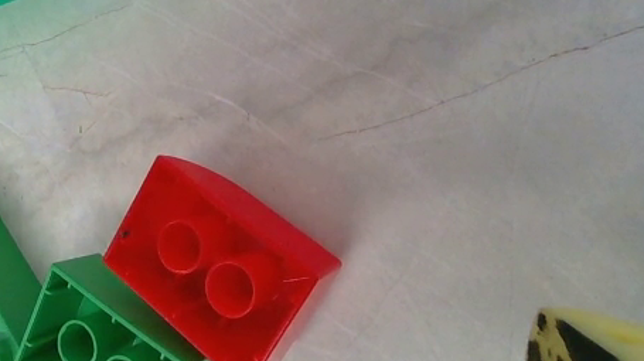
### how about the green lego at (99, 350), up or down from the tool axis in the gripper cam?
down

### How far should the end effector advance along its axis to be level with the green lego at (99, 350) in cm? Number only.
3.3

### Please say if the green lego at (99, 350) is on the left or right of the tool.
left

